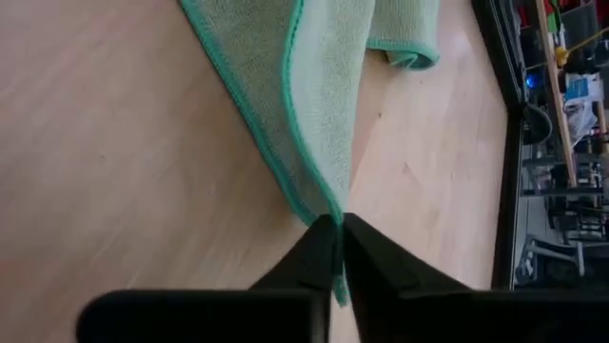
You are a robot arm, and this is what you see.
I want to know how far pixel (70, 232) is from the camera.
8.7 cm
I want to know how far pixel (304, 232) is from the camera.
15.4 cm
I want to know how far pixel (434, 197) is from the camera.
27.2 cm
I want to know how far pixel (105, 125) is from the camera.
9.6 cm
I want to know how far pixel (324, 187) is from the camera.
12.8 cm
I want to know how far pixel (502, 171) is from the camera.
46.0 cm
